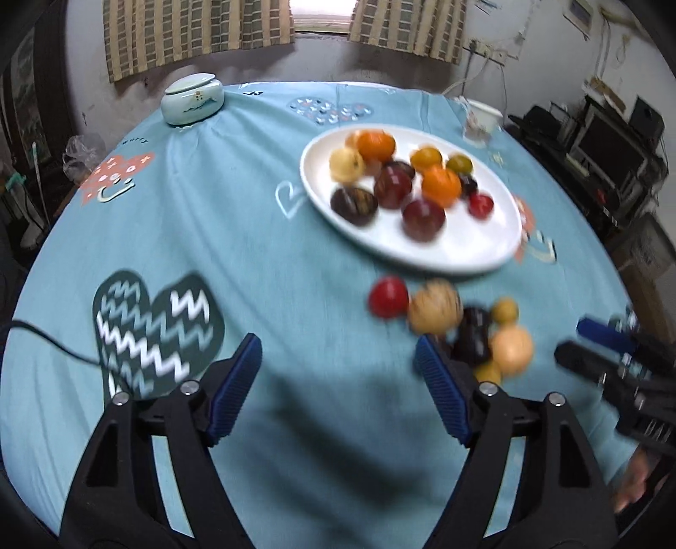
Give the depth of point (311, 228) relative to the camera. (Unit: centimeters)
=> 24 centimeters
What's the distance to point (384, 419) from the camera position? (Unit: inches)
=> 6 inches
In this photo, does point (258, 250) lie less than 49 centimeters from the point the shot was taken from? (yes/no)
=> yes
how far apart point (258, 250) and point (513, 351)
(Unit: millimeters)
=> 225 millimeters
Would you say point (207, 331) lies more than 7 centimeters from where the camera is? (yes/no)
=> yes
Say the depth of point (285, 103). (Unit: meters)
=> 0.43 meters
